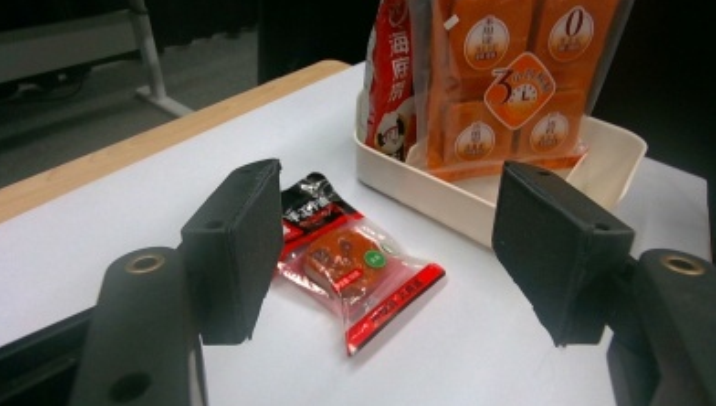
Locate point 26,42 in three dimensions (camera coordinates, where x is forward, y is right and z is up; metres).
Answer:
(1.362, -1.122, 0.541)

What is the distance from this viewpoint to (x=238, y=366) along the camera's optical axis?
248mm

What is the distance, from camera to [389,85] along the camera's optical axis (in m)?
0.333

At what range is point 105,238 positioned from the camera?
318 mm

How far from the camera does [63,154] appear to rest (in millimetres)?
1476

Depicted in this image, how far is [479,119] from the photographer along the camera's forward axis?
322 mm

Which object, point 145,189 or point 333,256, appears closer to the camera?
point 333,256

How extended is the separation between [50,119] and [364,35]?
1.326 metres

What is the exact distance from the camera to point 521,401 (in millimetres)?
246

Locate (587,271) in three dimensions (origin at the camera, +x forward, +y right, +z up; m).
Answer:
(0.074, 0.043, -0.013)

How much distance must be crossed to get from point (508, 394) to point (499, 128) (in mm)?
203

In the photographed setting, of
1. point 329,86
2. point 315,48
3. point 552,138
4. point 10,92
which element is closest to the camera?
point 552,138

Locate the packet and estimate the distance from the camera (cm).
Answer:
(351, 264), 29.5 cm

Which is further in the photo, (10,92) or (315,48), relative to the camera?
(10,92)

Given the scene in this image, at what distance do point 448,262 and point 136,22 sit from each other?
5.624 feet

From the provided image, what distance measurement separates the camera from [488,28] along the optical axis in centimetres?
28.7

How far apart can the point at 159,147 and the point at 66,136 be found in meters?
1.459

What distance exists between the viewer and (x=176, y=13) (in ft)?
7.187
